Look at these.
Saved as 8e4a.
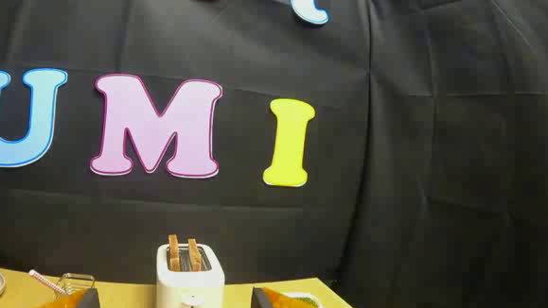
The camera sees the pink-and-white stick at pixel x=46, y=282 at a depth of 37 centimeters.
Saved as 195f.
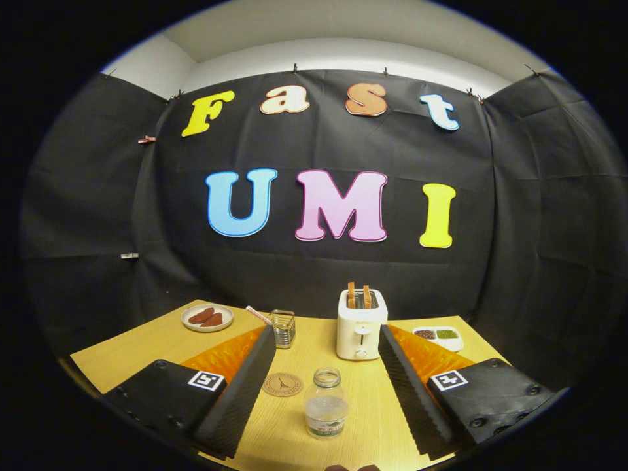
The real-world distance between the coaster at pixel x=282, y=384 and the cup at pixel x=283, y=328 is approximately 21 centimeters.
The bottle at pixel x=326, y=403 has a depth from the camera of 19 centimeters.
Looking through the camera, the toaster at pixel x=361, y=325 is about 44 centimeters away.
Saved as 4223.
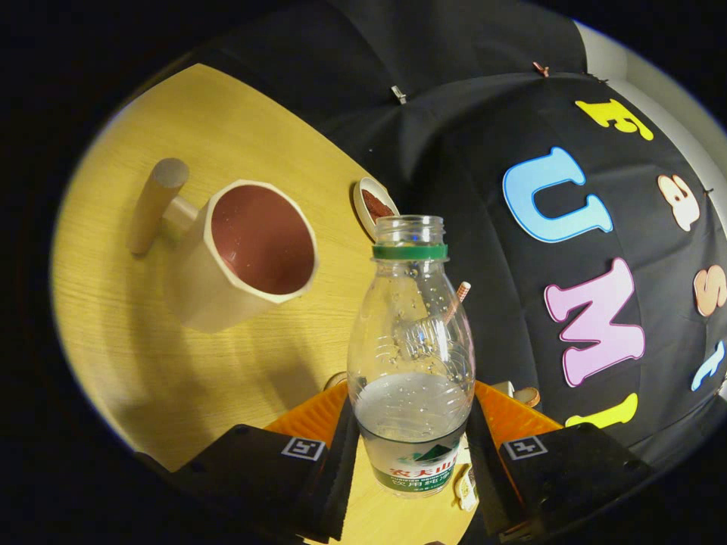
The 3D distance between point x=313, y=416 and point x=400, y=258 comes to 9 centimeters.
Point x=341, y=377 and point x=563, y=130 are 102 centimeters apart.
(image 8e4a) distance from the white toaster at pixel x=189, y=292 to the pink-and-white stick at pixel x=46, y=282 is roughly 25 centimeters
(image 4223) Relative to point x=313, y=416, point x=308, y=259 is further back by 7 centimeters.
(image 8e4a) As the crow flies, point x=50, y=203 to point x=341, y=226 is 91 centimeters.
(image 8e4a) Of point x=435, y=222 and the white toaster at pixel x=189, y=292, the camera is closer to the white toaster at pixel x=189, y=292.
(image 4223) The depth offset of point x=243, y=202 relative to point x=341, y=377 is -12 centimeters.
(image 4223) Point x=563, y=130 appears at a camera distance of 50 centimeters.
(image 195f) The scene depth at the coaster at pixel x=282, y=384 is 35 centimeters.
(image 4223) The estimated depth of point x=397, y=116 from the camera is 80 centimeters.
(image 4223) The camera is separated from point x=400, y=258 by 9 centimeters.
